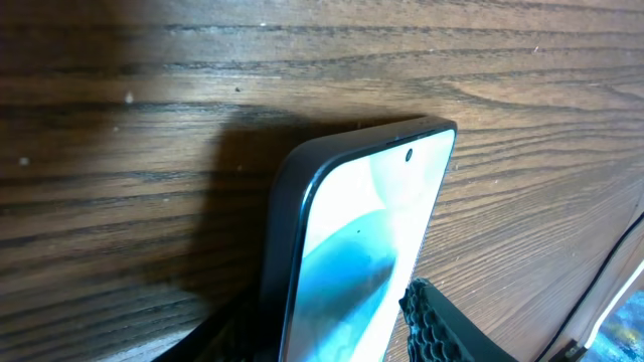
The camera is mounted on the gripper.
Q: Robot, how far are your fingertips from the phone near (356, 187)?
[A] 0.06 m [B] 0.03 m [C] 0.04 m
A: C
